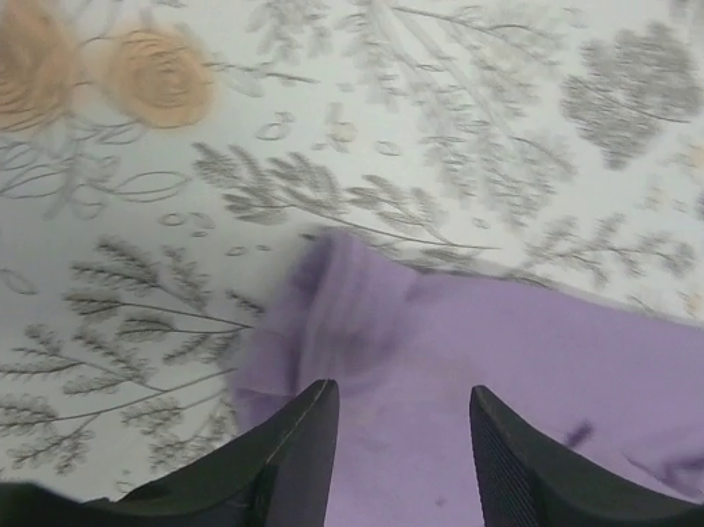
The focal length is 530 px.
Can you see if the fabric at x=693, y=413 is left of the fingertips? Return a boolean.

false

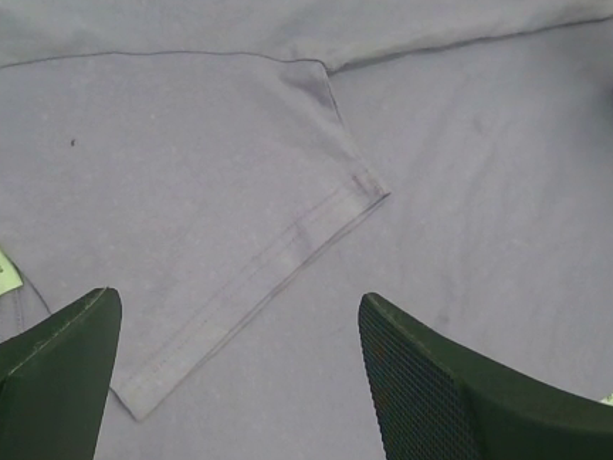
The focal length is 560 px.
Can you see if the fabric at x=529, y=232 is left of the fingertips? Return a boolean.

false

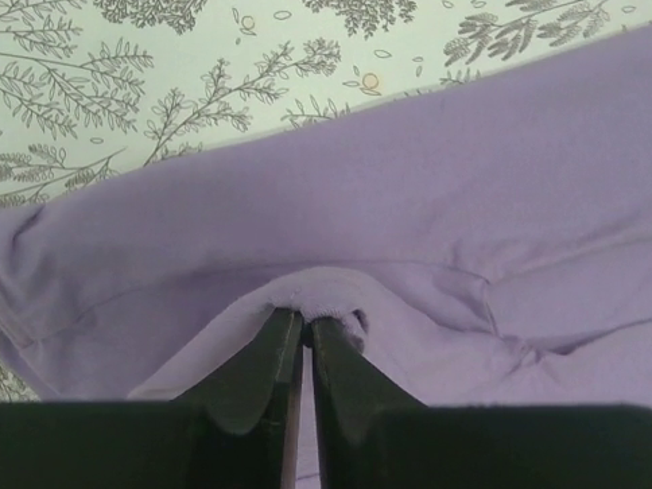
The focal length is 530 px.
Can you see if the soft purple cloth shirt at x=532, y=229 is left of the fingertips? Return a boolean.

false

